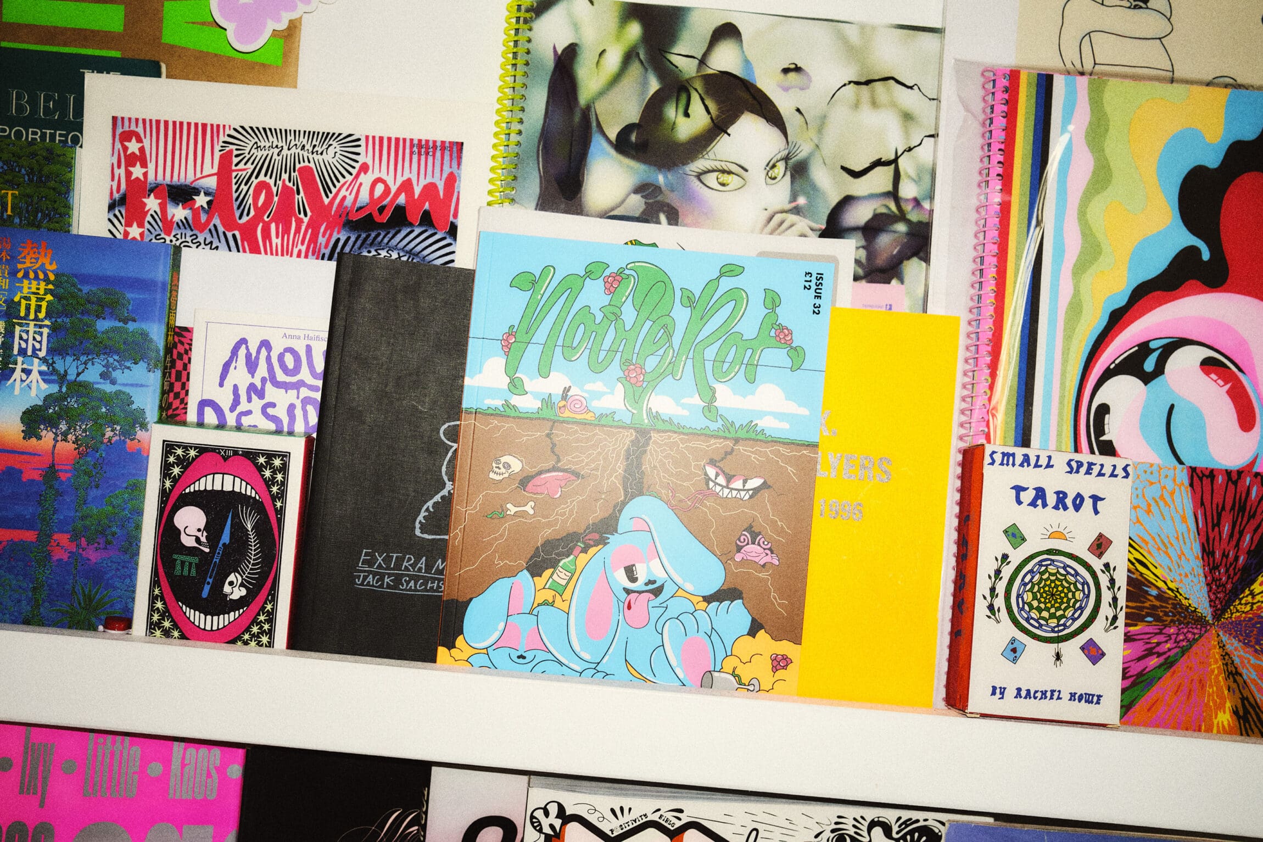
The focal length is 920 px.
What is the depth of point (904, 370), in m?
0.479
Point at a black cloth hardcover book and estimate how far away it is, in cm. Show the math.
Location: (384, 459)
Endpoints: (361, 653), (407, 263)
Size in pixels = √((407 − 361)² + (653 − 263)²) = 393 px
Actual size ≈ 19.8 cm
Distance from the camera = focal length × actual size ÷ size in pixels = 920 × 19.8 ÷ 393 = 46.4 cm
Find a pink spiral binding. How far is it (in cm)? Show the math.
Location: (984, 261)
Endpoints: (973, 443), (999, 72)
Size in pixels = √((999 − 973)² + (443 − 72)²) = 372 px
Actual size ≈ 20.2 cm
Distance from the camera = focal length × actual size ÷ size in pixels = 920 × 20.2 ÷ 372 = 50.0 cm
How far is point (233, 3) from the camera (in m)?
0.509
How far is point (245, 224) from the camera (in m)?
0.499
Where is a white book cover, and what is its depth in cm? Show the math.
Location: (280, 169)
Endpoints: (83, 154), (485, 184)
Size in pixels = √((485 − 83)² + (184 − 154)²) = 403 px
Actual size ≈ 21.7 cm
Distance from the camera = focal length × actual size ÷ size in pixels = 920 × 21.7 ÷ 403 = 49.5 cm
